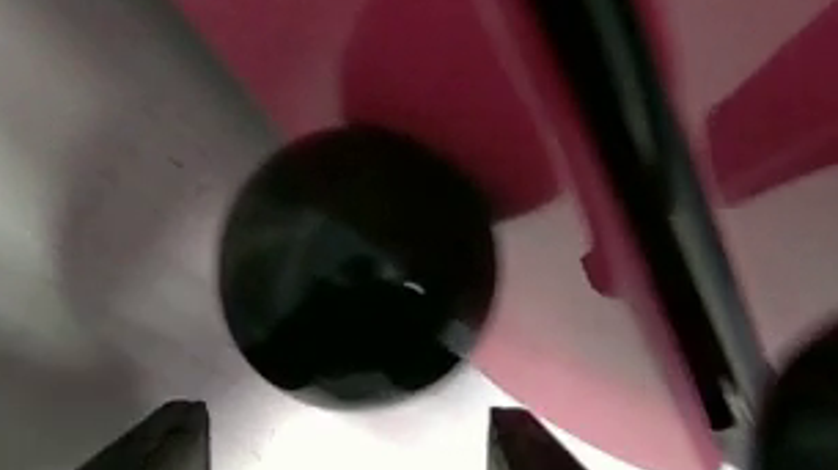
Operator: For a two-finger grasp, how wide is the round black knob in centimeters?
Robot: Roughly 2.6cm.
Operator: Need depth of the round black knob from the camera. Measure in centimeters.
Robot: Roughly 9.6cm.
